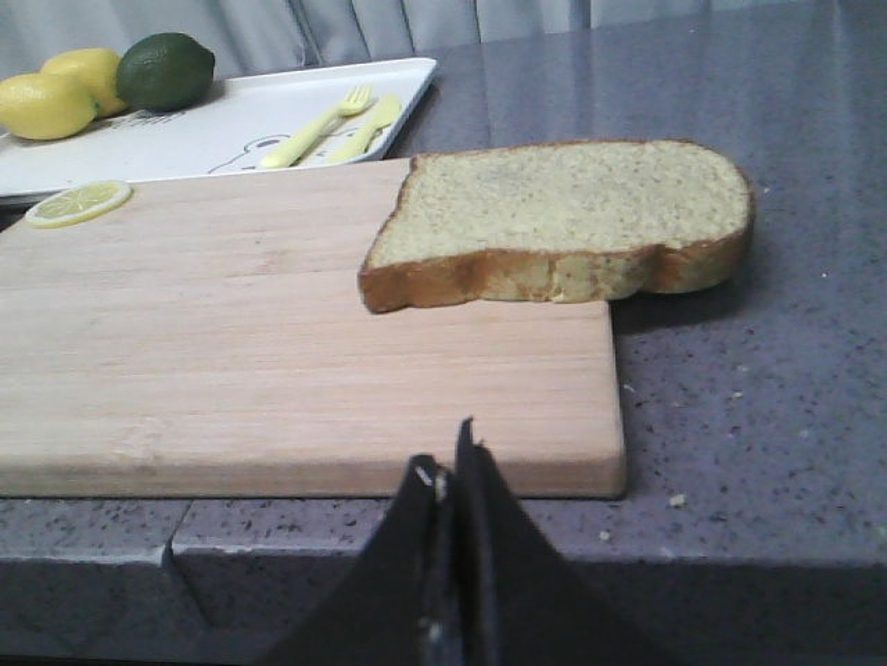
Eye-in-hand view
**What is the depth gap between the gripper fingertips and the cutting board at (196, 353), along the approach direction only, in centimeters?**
The cutting board is 13.1 cm ahead.

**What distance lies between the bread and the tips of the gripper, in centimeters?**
Around 16.2 cm, I'd say.

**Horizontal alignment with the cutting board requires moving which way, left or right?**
Should be left.

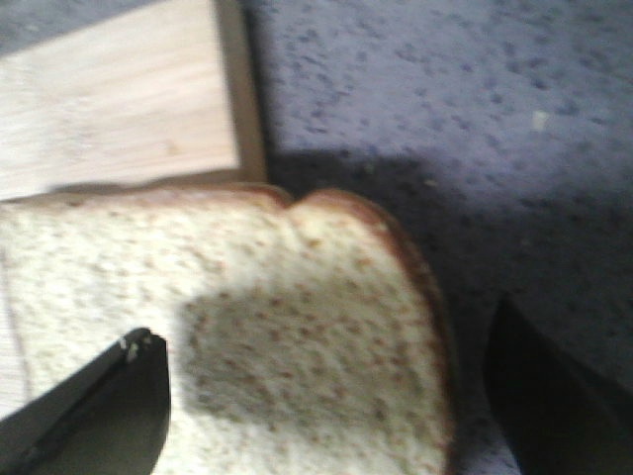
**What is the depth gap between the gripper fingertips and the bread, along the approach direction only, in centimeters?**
The bread is 0.7 cm ahead.

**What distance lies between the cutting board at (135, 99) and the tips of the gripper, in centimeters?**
Around 10.0 cm, I'd say.

